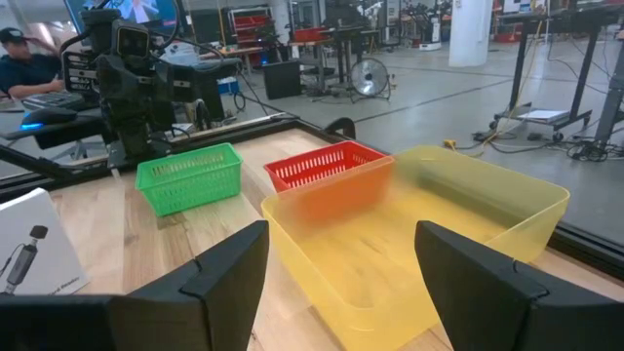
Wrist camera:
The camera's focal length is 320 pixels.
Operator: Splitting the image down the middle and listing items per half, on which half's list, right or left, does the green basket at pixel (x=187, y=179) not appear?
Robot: right
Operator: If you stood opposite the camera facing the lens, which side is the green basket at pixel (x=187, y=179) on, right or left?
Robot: right
